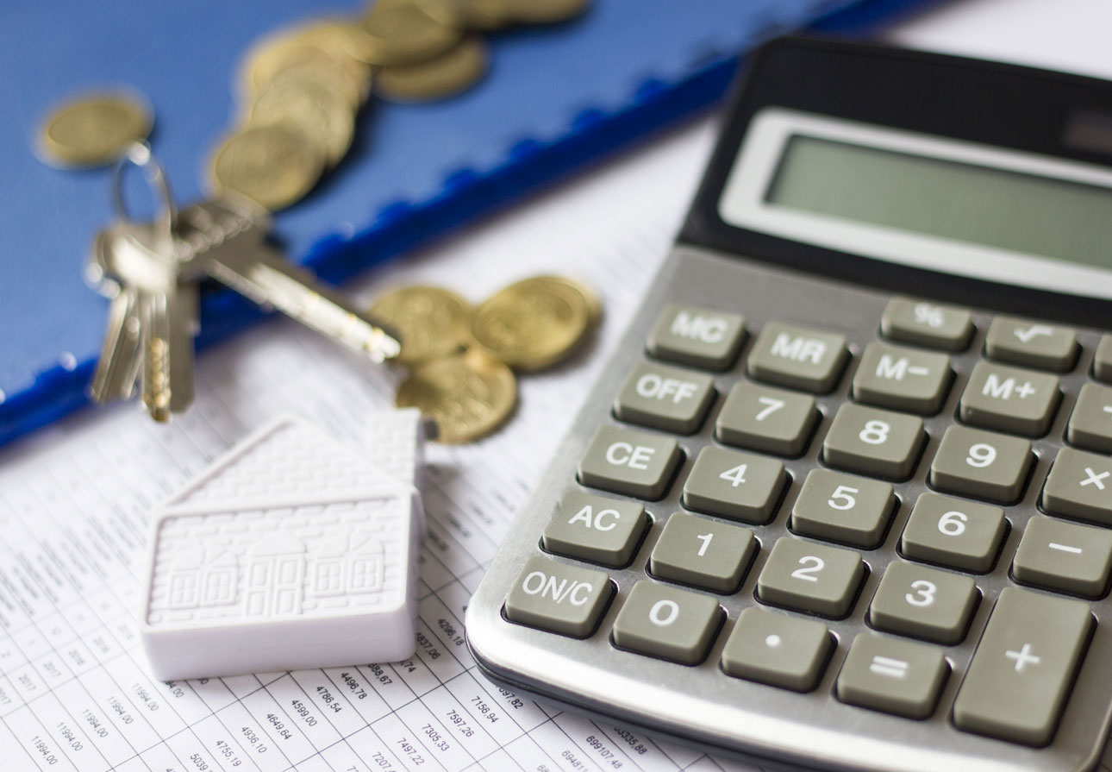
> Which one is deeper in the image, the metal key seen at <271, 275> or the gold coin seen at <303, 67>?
gold coin
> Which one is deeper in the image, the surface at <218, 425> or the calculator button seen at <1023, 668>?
surface at <218, 425>
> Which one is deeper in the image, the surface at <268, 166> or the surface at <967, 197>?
surface at <268, 166>
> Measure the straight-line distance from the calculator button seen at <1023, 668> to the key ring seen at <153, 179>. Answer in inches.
8
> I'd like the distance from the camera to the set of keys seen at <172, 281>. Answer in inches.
14
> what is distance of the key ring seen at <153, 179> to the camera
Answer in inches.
15
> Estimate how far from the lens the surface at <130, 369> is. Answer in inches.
14
